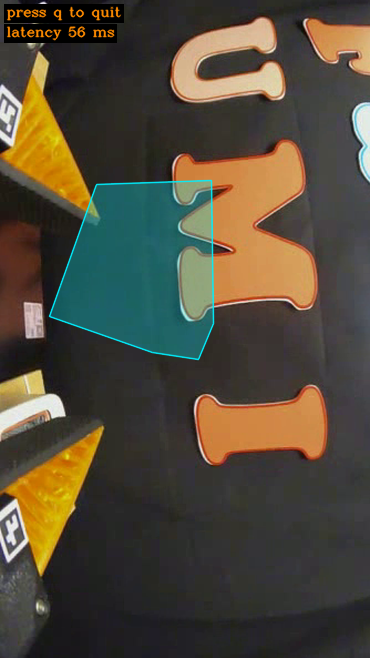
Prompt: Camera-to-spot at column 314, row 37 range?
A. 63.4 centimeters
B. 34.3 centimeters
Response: A

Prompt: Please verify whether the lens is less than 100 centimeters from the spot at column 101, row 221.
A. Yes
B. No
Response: A

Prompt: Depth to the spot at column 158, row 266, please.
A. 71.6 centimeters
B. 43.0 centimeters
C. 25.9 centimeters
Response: A

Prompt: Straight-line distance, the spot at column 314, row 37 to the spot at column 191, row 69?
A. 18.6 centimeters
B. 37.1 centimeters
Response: B

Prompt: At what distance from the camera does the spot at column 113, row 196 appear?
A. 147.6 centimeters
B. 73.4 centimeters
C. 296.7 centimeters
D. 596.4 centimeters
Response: B

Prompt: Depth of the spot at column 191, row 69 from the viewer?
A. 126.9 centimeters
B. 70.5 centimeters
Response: B

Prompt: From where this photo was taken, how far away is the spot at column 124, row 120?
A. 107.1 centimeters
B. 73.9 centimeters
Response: B

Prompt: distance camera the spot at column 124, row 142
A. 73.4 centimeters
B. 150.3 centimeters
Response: A

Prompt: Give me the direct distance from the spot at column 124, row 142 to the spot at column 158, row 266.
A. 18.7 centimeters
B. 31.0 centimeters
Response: B

